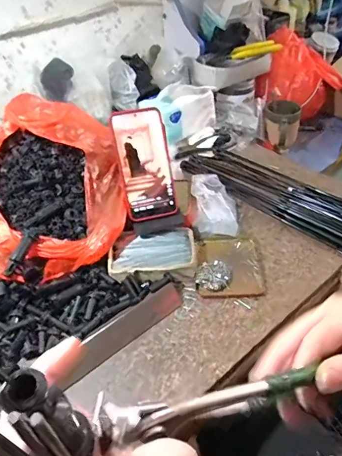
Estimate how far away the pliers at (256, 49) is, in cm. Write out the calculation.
Edge pixels: (229, 56), (282, 45)
Real size across the view ≈ 12.6 cm
Size in pixels = sqrt((282 - 229)^2 + (56 - 45)^2) = 54 px
Focal length ≈ 390 px
Distance = focal length * real size / size in pixels = 390 * 12.6 / 54 = 91.0 cm
